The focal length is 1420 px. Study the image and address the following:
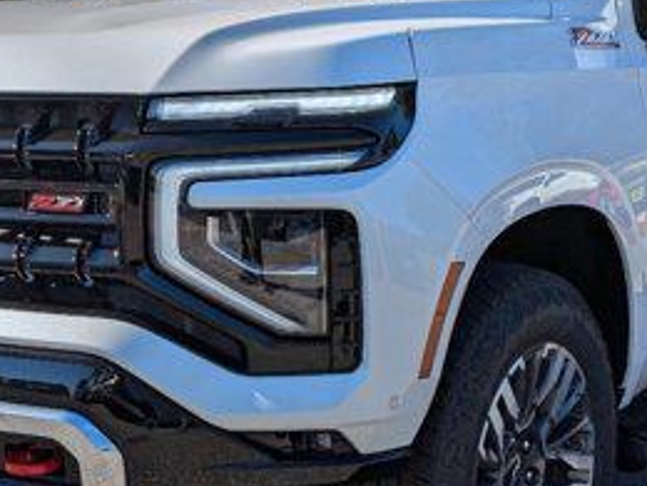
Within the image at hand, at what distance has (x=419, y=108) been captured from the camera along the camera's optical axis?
2.96 meters

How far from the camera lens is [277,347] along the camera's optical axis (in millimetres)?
2822

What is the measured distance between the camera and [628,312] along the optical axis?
383 centimetres

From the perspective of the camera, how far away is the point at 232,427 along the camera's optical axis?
2803mm

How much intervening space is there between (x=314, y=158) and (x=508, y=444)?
961 mm

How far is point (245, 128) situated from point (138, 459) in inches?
27.2

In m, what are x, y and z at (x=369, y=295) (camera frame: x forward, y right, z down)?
(2.83, 0.09, 0.10)

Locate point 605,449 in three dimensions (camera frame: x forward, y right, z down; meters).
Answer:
(3.64, 0.72, 0.52)

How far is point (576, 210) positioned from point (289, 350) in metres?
1.10

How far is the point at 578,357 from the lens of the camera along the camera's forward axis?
11.6ft

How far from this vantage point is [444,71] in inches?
120

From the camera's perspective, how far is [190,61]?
9.31ft

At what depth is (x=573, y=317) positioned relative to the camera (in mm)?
3439

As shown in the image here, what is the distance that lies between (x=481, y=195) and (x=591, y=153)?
0.58 metres

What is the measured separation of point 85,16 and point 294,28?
25.1 inches

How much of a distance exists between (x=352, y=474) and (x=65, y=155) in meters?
0.87

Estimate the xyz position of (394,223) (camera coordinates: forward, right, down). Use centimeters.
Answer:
(286, 14, -4)

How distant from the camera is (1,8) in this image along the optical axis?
3738 mm
